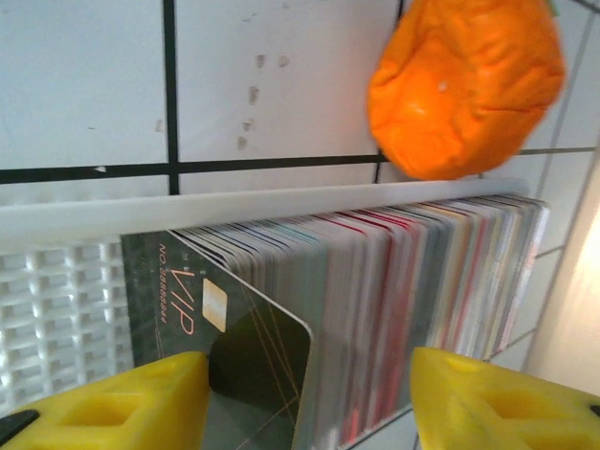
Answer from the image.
Tell me how far it is between pixel 480,77 and the white slotted tray at 52,302.
Approximately 15.4 centimeters.
Is the white slotted tray at 52,302 in excess of 30 centimeters from the lens? (yes/no)
No.
How far from the camera would you say pixel 184,120 is?
Approximately 12.3 centimeters.
What is the depth value of pixel 480,77?
Approximately 12.4 centimeters.
